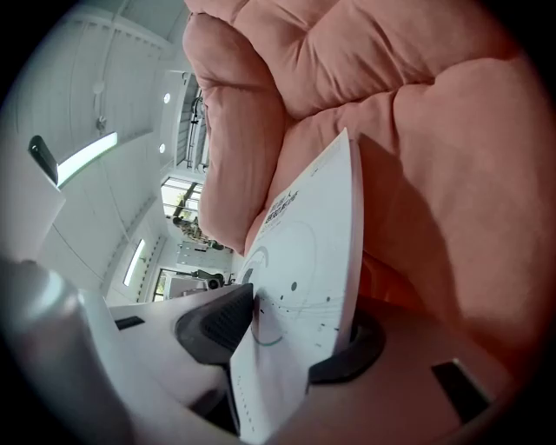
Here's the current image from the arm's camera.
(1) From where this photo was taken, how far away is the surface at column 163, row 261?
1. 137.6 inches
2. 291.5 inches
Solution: 1.
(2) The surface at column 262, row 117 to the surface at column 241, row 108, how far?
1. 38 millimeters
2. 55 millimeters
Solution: 2.
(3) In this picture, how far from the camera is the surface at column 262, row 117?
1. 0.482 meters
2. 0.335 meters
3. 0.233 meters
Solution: 3.
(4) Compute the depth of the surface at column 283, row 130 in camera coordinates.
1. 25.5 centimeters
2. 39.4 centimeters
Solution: 1.
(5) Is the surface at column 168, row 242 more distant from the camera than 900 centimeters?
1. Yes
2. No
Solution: 2.
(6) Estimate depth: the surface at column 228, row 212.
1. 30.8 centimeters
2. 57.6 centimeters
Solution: 1.
